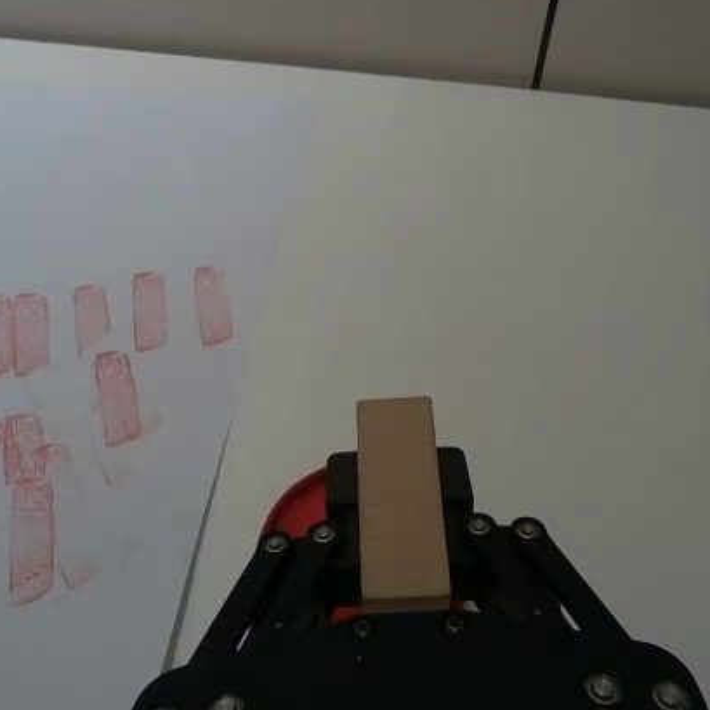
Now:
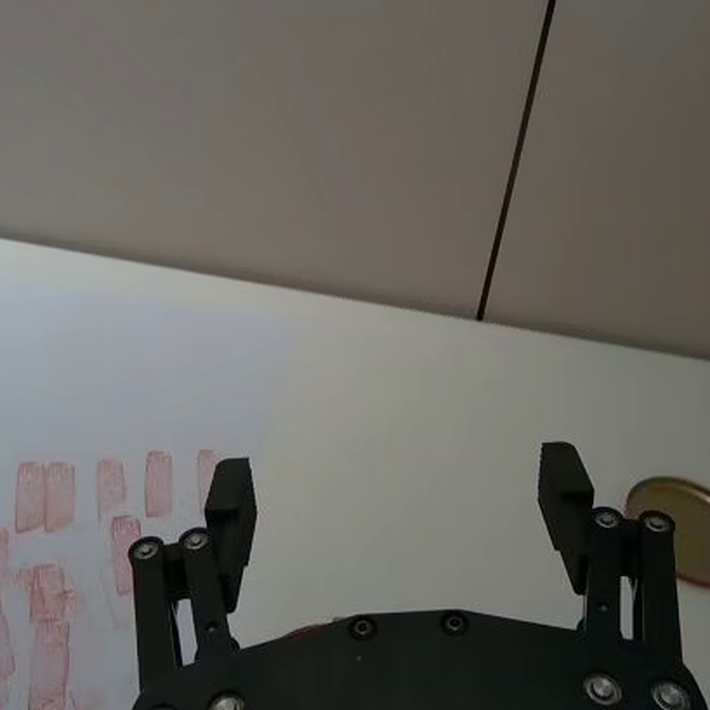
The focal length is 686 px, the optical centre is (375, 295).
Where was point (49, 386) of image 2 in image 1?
[10, 204]
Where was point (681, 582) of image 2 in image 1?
out of view
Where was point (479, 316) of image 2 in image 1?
[536, 84]
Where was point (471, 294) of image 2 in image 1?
[525, 61]
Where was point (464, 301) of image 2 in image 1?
[517, 68]
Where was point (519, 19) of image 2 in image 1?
out of view
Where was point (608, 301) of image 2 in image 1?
[706, 51]
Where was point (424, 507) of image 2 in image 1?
[479, 321]
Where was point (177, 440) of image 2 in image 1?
[170, 257]
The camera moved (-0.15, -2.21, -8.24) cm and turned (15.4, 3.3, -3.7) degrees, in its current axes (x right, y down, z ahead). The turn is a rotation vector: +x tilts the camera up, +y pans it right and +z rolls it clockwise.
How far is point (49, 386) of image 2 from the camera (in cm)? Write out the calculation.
Same point in image 1: (10, 204)
Lens distortion: small
Without the rotation = (10, 204) rotated by (-15.4, -3.3, 3.7) degrees = (-40, 364)
Parallax in x = -40 - 49 = -89 px
Pixels from centre = -40 - 375 = -415 px
Depth = (focal length * move right - pixels from centre * move ahead) / parallax = (686 * (-0.15) - (-415) * (-8.24)) / (-89) = (-102.9 - 3419.6) / (-89) = -3522.5 / (-89) = 39.6 cm
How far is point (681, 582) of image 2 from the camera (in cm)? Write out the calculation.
Same point in image 1: out of view, so can't triangulate
Depth: about 34.3 cm
